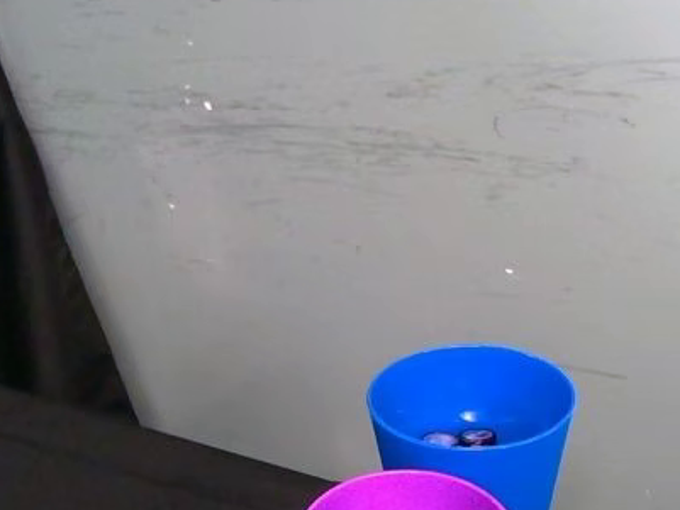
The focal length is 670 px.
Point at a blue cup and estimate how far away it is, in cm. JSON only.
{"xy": [451, 388], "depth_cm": 24.1}
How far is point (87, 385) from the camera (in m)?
0.940
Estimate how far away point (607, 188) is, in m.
0.534
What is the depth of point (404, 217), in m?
0.641
